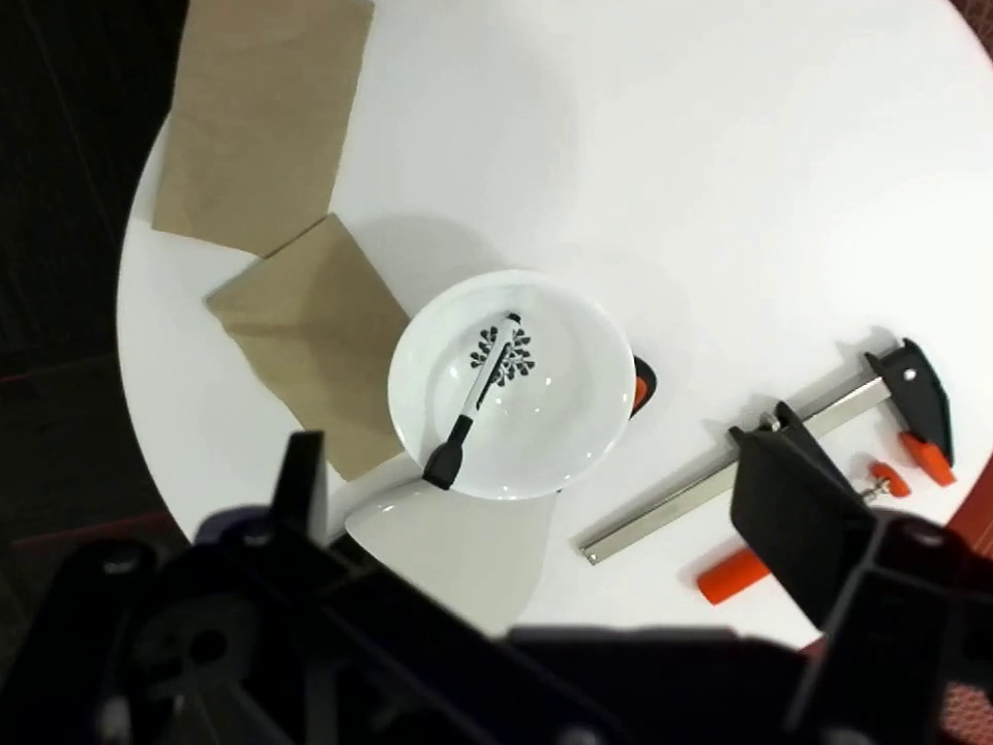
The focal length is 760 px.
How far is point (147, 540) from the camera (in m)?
1.402
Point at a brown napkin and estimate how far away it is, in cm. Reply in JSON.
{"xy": [327, 335], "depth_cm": 50.2}
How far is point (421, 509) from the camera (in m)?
0.550
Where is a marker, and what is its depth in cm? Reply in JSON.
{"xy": [477, 401], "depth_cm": 47.5}
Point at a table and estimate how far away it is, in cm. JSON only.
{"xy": [753, 186], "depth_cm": 47.3}
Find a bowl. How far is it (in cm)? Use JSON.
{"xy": [576, 409], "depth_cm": 49.0}
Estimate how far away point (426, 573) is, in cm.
57.1
